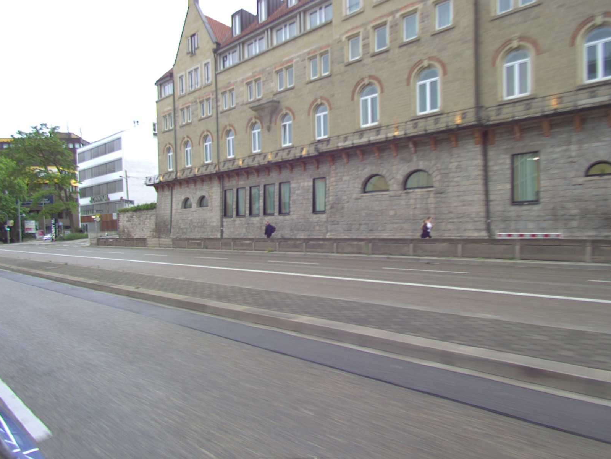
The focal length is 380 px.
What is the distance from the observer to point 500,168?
1822 cm

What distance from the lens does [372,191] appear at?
22.3 m

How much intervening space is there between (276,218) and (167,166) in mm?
16769

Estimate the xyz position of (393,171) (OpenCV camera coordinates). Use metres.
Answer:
(4.87, -3.14, 21.18)

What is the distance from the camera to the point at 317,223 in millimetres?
25418

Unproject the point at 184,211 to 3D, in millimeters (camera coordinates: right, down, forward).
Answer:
(-11369, -1622, 35712)

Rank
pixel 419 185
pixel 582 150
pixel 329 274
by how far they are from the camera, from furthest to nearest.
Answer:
pixel 419 185 → pixel 582 150 → pixel 329 274

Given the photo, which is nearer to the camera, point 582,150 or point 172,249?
point 582,150

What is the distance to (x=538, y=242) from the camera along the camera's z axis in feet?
45.7

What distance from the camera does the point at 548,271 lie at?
12.1 m

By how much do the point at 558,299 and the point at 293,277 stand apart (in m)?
6.71

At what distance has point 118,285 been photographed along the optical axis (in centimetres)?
979

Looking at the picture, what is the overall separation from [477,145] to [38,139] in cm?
6282

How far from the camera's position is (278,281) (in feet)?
35.1

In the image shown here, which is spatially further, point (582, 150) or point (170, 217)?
point (170, 217)

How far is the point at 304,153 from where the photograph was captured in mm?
26435

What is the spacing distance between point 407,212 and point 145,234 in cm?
3099

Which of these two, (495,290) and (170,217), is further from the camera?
(170,217)

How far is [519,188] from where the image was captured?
58.6ft

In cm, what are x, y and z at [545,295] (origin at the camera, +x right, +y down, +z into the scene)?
(481, 129, 771)

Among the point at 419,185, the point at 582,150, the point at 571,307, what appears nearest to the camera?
the point at 571,307

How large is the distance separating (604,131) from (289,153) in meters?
17.8

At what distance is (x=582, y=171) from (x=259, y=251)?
1674 centimetres
